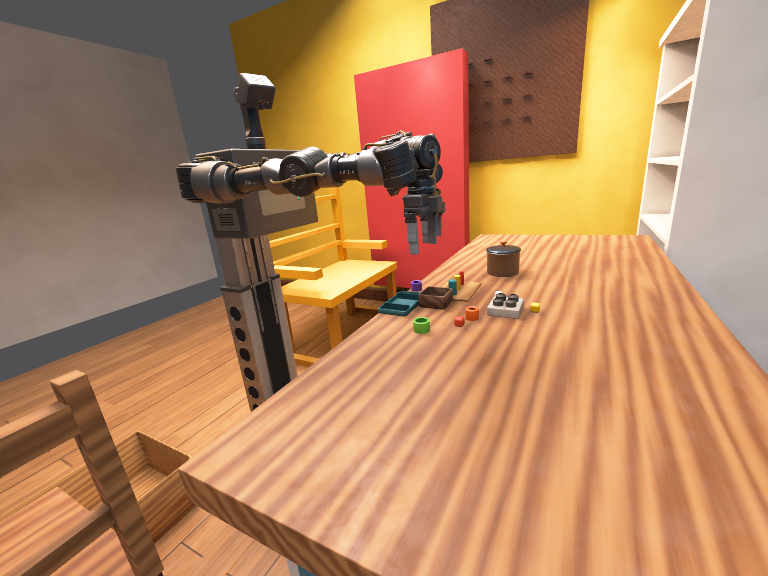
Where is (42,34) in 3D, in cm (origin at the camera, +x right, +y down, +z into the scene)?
(-330.6, -245.4, 338.7)

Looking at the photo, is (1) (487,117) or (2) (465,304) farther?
(1) (487,117)

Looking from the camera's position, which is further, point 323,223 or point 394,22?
point 323,223

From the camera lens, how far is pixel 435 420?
622mm

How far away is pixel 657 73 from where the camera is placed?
2.211 meters

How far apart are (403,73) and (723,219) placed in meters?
2.209

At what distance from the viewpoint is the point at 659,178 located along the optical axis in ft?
7.079

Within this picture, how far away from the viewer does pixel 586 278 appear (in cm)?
127.4

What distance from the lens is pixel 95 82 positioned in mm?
3780

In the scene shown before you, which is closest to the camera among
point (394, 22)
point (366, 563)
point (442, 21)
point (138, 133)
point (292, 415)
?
point (366, 563)

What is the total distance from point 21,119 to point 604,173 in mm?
5124

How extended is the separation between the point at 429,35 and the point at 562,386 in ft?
9.843

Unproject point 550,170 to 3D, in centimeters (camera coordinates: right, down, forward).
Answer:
(126.2, -89.0, 265.1)

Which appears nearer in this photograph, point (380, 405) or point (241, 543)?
point (380, 405)

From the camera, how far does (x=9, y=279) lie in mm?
3317

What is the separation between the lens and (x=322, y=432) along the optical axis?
24.29 inches

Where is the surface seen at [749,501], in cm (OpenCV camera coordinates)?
(45.5, 26.6, 43.5)

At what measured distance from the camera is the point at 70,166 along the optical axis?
3.649 meters

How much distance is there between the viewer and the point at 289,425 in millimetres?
642

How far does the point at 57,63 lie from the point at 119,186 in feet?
4.006

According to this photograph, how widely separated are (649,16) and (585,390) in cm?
268.7

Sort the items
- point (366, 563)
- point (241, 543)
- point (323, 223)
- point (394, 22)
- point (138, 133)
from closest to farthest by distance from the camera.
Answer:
point (366, 563), point (241, 543), point (394, 22), point (323, 223), point (138, 133)

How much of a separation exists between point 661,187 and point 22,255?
5.363m
